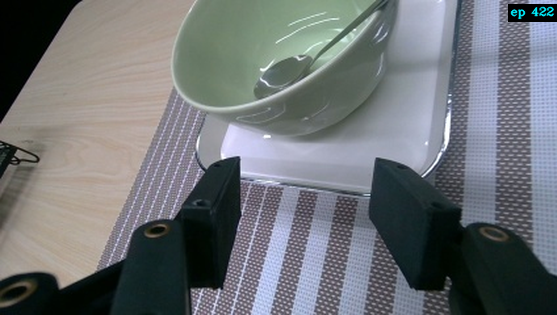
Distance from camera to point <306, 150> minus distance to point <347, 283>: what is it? about 38 millimetres
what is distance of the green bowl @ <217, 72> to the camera about 174 millimetres
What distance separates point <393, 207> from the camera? about 84 millimetres
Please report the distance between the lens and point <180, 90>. about 141 millimetres
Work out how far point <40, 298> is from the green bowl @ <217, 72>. about 145 millimetres
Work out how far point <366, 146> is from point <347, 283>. about 69 millimetres
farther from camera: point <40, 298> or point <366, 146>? point <366, 146>
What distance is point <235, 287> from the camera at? about 161 millimetres
